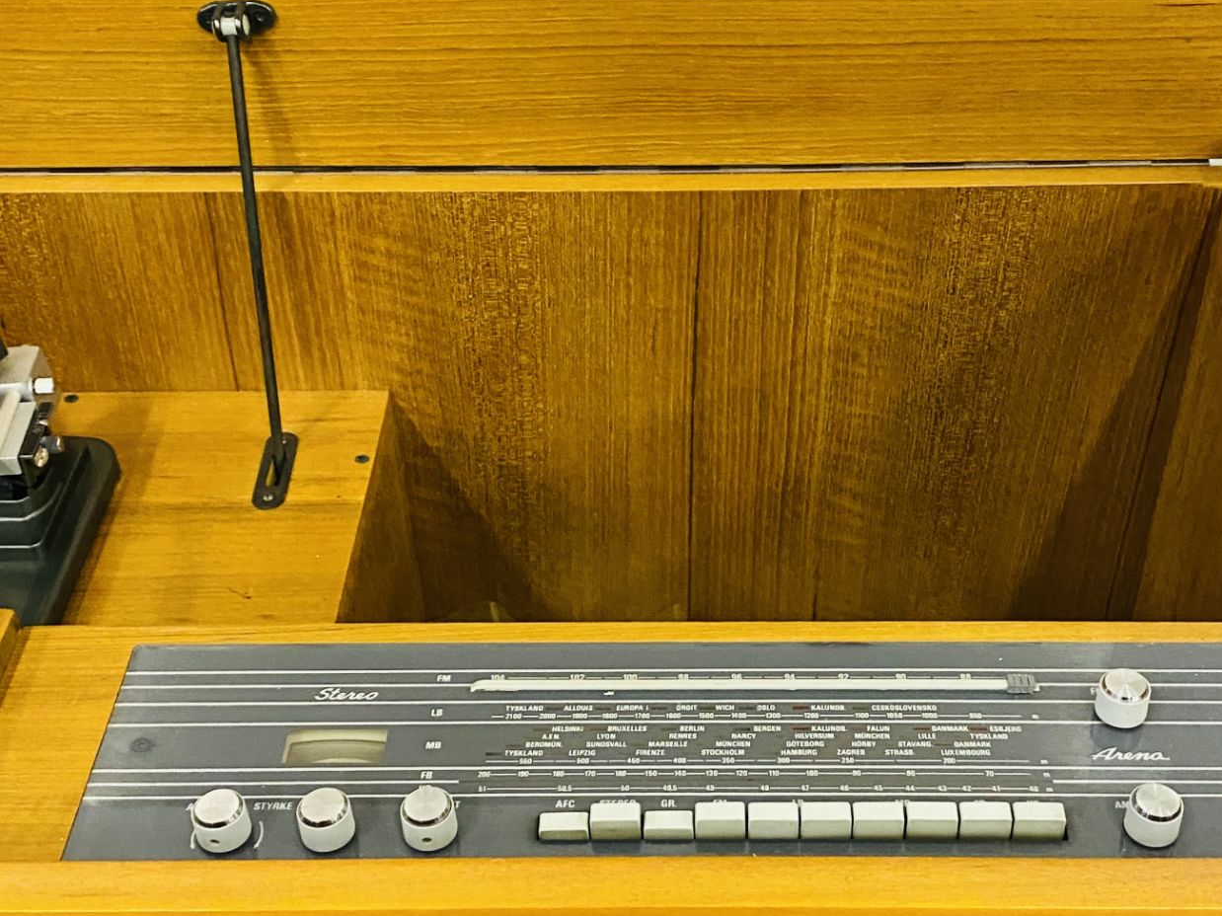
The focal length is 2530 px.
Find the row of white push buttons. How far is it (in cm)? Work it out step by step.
Pixel: (807, 821)
Edge pixels: (539, 824), (1062, 817)
Size in pixels = √((1062 - 539)² + (824 - 817)²) = 523 px
Physical size ≈ 20.9 cm
Distance = focal length · physical size / size in pixels = 2530 · 20.9 / 523 = 101.1 cm
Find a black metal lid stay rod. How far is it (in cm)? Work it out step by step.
Pixel: (232, 35)
Edge pixels: (232, 4), (277, 504)
Size in pixels = √((277 - 232)² + (504 - 4)²) = 502 px
Physical size ≈ 24.3 cm
Distance = focal length · physical size / size in pixels = 2530 · 24.3 / 502 = 122.5 cm
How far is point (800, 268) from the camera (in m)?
1.314
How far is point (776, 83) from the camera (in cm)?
126.3
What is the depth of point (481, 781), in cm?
103.7
